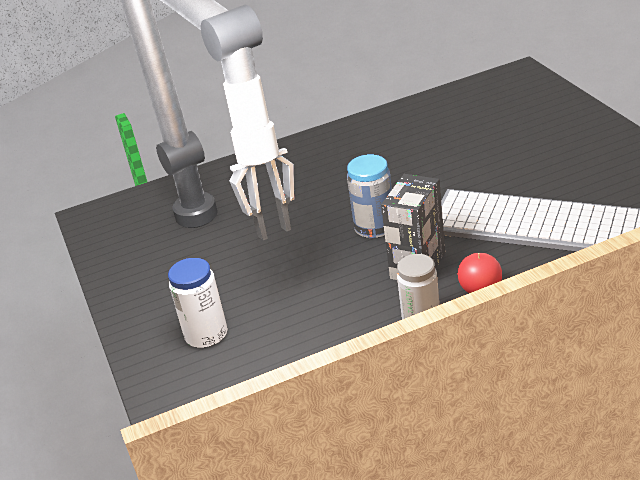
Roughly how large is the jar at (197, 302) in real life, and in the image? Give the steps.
Actual size ≈ 14.8 cm
Edges: (185, 259), (210, 345)
Size in the image = √((210 − 185)² + (345 − 259)²) = 90 px
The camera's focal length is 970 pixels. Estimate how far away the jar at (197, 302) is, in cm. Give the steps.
Depth = focal length × actual size ÷ size in the image = 970 × 14.8 ÷ 90 = 159.5 cm
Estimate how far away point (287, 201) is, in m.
1.550
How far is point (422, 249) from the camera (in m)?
1.601
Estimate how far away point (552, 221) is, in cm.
171.0
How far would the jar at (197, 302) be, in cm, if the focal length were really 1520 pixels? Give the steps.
Depth = focal length × actual size ÷ size in the image = 1520 × 14.8 ÷ 90 = 250.0 cm
